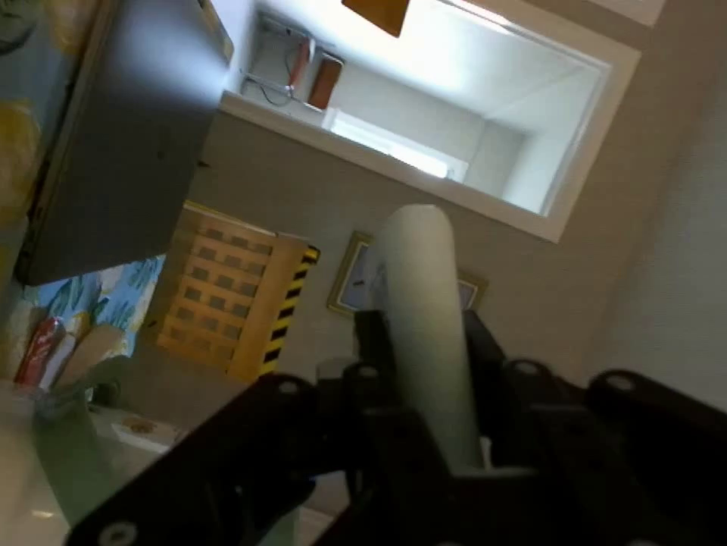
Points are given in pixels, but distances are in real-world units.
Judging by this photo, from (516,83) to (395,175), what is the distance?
2.619ft

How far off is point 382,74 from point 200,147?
2.470 meters

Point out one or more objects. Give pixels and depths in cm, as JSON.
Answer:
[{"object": "bottle", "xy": [425, 311], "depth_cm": 14.7}]

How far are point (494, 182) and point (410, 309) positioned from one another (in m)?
3.133

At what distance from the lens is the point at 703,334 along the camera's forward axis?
2454 millimetres

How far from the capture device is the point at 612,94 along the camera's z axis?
283.2 centimetres

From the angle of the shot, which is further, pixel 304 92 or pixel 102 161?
pixel 304 92

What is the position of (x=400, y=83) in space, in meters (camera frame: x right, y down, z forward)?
(0.195, -1.016, 3.006)

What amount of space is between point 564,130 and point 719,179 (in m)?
0.766

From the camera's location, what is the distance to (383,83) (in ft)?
9.854

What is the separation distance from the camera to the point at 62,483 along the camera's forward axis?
0.237 m

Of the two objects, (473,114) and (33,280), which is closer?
(33,280)

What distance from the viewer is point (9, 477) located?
251 millimetres

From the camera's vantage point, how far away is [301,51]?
2.880 metres

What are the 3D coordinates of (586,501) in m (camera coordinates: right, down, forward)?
(0.031, 0.032, 0.081)

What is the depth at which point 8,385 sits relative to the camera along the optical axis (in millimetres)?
327

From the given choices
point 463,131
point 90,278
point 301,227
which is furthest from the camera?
point 463,131

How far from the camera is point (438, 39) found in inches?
109.62
